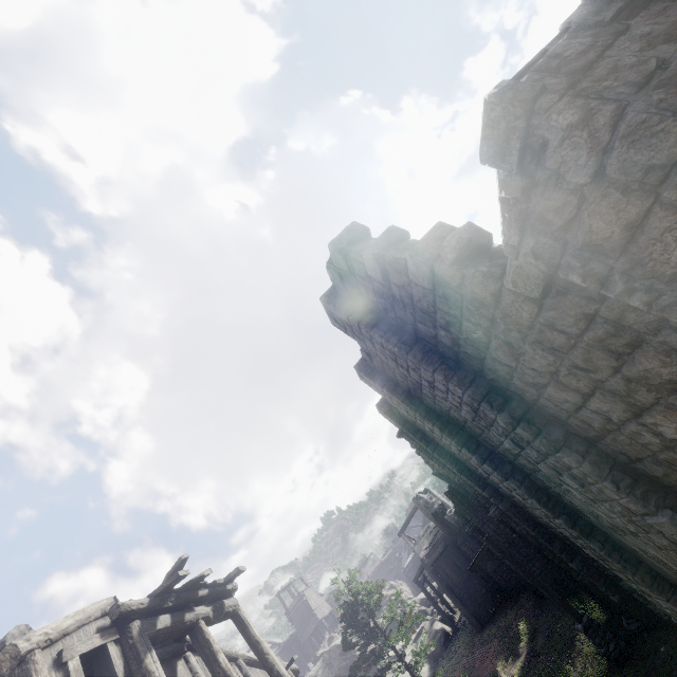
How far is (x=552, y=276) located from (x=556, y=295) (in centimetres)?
27

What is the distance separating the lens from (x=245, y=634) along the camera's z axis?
35.1 ft

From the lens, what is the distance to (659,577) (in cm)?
748

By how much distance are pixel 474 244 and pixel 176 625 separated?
36.4ft

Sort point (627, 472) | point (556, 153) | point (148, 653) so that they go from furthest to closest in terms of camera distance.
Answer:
point (148, 653) > point (627, 472) > point (556, 153)

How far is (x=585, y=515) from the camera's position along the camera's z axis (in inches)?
316

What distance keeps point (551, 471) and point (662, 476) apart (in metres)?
1.71

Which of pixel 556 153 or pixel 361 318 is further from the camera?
pixel 361 318

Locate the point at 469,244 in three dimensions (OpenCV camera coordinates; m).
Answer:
(1.61, -1.16, 4.18)

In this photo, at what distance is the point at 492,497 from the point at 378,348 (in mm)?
9329

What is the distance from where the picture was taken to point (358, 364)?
11945 millimetres

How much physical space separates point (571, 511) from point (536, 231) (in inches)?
347

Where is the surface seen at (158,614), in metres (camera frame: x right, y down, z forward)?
(-4.82, 7.36, 9.04)

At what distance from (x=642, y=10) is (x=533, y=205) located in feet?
4.15

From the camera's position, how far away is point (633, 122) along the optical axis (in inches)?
68.4

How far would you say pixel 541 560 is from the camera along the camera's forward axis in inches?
657

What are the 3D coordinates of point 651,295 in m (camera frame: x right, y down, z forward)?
(2.18, -0.30, 2.36)

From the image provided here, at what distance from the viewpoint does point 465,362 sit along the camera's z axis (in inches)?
244

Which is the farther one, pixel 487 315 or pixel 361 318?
pixel 361 318

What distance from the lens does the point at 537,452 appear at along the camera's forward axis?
19.6ft

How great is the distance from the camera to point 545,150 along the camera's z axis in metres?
2.12

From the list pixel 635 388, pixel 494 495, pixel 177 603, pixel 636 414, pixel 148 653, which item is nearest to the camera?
pixel 635 388

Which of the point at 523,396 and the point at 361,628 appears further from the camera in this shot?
the point at 361,628
